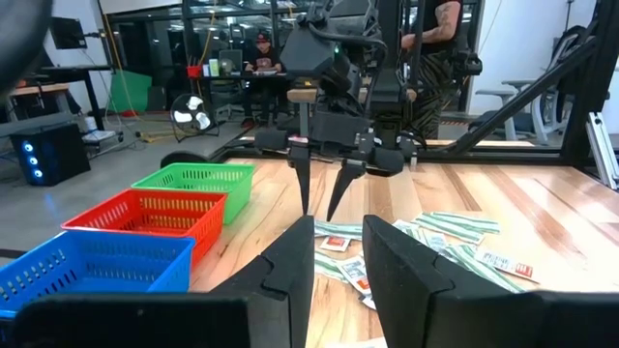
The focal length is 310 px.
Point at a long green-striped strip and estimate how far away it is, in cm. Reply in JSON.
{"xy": [427, 221], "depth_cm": 43.8}
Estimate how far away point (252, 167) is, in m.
0.508
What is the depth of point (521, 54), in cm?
337.9
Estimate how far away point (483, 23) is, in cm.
337.9
